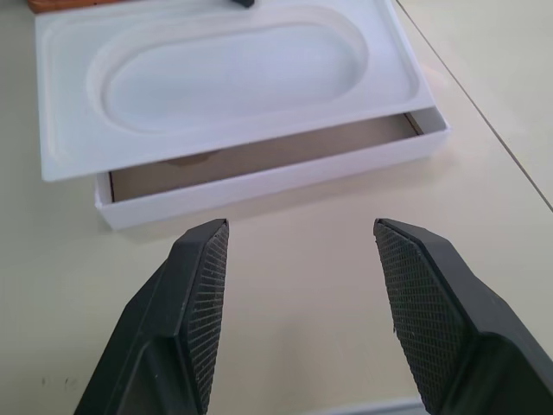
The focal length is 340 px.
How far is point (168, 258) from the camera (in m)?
0.071
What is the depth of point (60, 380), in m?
0.124
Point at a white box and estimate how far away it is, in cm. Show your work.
Location: (285, 173)
Opposite edges: (41, 126), (422, 74)
Size in pixels = sqrt((422 - 41)^2 + (126 - 74)^2) = 385 px
Physical size ≈ 18.7 cm
Distance = focal length * physical size / size in pixels = 340 * 18.7 / 385 = 16.5 cm
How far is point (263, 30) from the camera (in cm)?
18.4
